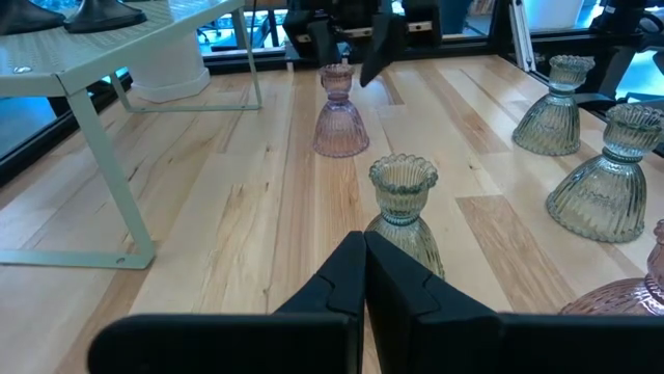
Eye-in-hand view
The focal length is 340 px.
Quick one: gripper-relative move to the black holder near (98, 20), all three components (inches)?
Move 8.8 inches to the left, 3.8 inches up and 9.2 inches forward.
